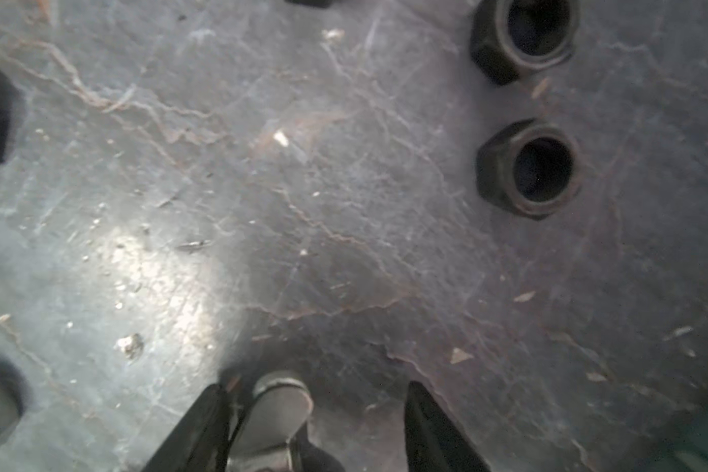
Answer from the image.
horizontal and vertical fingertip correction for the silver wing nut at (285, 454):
7mm to the left, 8mm down
